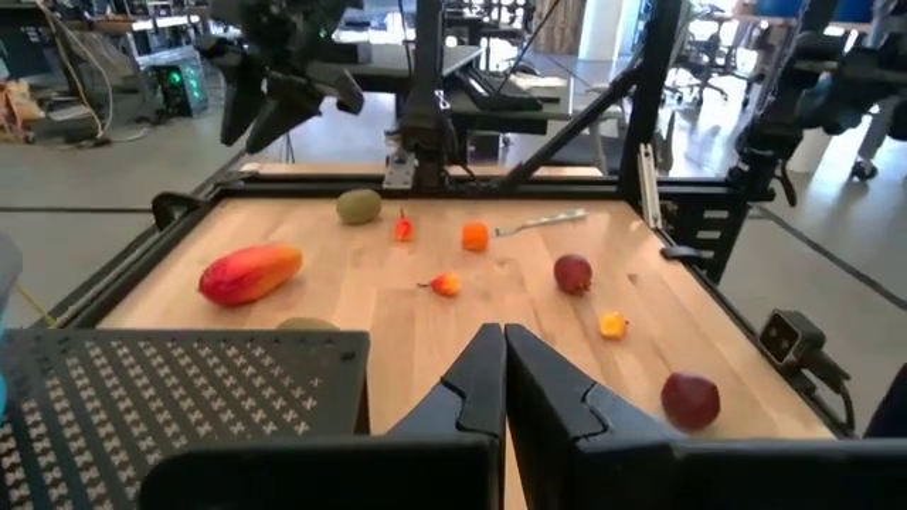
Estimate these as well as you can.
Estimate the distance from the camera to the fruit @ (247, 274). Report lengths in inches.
about 20.6 in
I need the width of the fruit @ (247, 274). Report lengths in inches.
about 2.4 in
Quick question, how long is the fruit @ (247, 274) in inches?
about 4.6 in
